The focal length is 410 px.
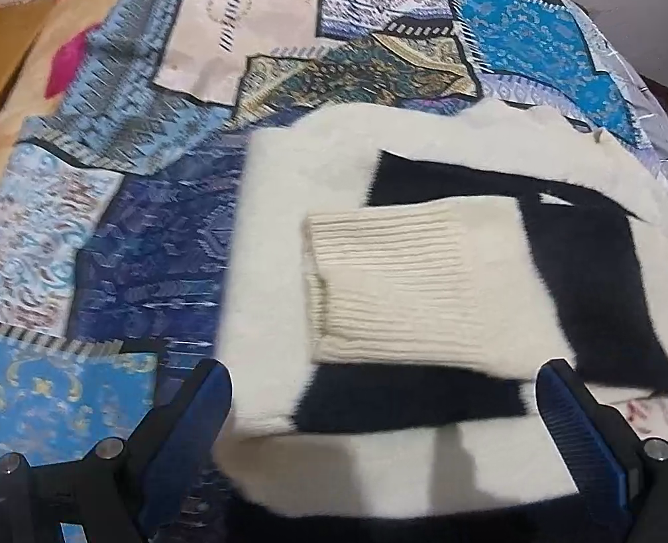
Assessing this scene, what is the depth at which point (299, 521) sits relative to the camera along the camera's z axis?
0.142 metres

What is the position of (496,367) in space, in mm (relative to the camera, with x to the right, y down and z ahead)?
(71, 43, 167)

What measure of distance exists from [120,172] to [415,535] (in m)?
0.294

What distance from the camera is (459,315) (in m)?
0.177

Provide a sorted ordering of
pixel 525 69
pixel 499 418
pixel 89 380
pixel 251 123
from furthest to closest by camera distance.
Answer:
1. pixel 525 69
2. pixel 251 123
3. pixel 89 380
4. pixel 499 418

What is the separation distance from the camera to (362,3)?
0.415 metres

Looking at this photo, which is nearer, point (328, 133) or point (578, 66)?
point (328, 133)

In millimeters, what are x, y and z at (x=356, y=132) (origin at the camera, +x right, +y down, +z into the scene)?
(12, -80, 227)

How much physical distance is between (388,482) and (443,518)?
27mm

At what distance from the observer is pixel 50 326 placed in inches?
8.01

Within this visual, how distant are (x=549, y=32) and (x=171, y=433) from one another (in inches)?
24.61

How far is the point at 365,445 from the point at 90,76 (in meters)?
0.389

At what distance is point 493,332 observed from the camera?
174 mm

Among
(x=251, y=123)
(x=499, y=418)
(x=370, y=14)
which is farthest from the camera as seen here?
(x=370, y=14)

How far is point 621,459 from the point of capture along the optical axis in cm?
6.0

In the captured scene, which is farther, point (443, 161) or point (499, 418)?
point (443, 161)

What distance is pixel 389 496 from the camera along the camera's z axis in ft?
0.483

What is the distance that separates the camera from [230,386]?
0.379 ft

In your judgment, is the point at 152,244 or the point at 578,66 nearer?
the point at 152,244

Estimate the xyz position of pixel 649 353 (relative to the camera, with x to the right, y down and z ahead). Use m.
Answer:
(0.182, 0.051, 0.183)

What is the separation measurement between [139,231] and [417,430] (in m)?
0.195

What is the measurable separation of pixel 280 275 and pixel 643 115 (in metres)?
0.618

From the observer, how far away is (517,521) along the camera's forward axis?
134mm
